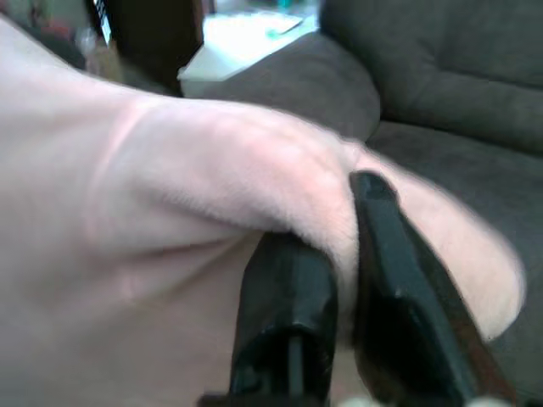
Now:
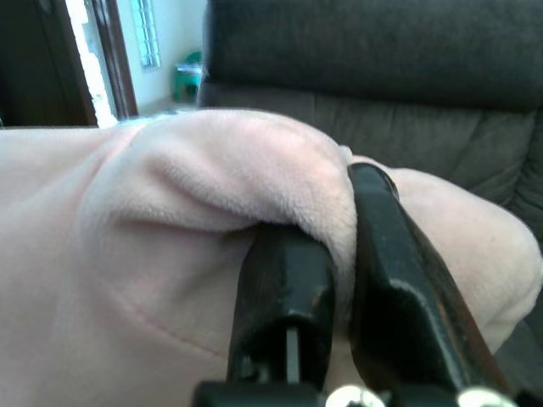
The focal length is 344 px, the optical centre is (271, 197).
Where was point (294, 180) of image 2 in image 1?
moved
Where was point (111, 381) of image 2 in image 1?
out of view
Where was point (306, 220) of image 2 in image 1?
moved
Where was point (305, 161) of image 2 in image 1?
moved
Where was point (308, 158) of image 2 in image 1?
moved
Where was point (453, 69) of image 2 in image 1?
out of view
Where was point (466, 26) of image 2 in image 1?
out of view
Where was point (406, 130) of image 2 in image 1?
out of view
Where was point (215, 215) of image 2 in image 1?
moved
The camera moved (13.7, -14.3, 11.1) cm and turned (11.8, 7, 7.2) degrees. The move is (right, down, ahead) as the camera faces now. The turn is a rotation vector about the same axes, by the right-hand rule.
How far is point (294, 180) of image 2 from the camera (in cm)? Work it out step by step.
Match in image 1: it moved, so can't triangulate
Depth by eye ≈ 6.1 cm
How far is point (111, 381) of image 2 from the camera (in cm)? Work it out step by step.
Match in image 1: out of view, so can't triangulate
Depth by eye ≈ 8.7 cm
